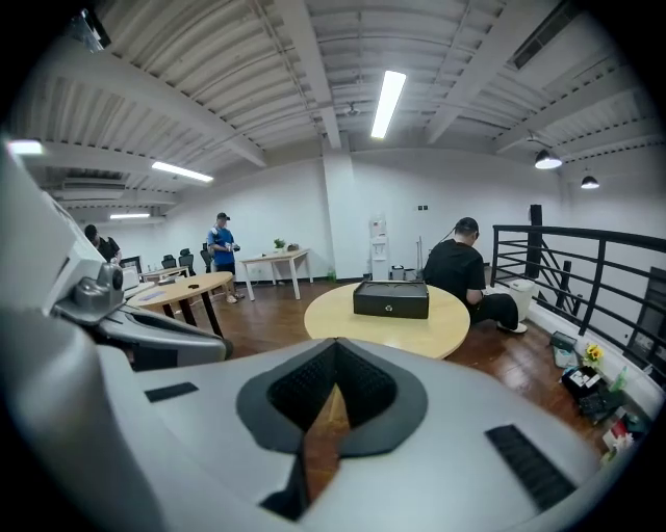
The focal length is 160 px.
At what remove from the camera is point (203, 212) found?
3.444m

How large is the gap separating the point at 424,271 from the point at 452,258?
30.8 centimetres

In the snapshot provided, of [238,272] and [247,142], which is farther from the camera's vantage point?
[238,272]

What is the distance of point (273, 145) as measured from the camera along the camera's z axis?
2731 mm

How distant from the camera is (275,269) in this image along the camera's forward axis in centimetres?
347.7

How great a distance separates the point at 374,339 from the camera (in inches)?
15.08

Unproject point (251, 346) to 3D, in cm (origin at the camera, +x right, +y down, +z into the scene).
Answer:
(-85.2, 85.6, 140.1)

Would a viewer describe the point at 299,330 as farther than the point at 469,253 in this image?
Yes

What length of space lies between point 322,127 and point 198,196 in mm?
3756

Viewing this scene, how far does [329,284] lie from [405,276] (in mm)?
1480

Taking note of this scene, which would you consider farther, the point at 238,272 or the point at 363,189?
the point at 238,272

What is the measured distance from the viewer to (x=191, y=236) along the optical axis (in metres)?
3.635

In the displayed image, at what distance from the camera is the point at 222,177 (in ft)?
10.472

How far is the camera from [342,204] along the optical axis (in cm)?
287.4

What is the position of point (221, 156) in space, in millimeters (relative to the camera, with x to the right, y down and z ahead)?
(-2432, -2316, 2563)

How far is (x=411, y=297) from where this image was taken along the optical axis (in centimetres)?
44.6

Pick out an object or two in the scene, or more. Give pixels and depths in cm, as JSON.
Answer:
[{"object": "box", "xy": [391, 300], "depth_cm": 47.1}]

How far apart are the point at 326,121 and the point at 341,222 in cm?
173.6
